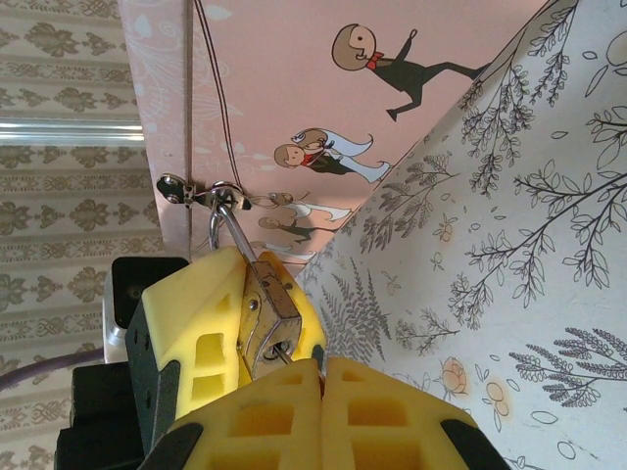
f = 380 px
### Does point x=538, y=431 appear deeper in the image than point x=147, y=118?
Yes.

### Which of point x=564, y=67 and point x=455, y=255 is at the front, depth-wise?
Point x=564, y=67.

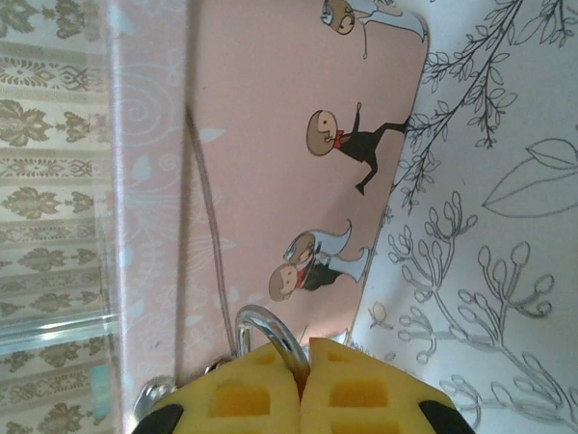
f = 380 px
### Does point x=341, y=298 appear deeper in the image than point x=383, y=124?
Yes.

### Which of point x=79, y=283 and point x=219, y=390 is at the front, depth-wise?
Point x=219, y=390.

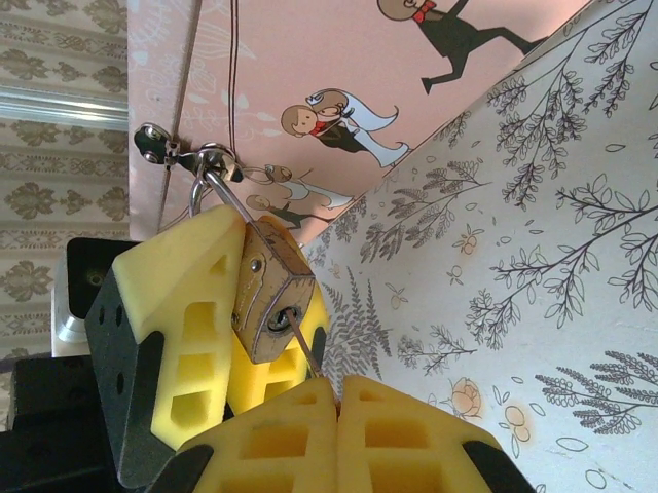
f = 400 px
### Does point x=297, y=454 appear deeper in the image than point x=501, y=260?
No.

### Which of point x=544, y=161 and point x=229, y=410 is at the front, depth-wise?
Point x=229, y=410.

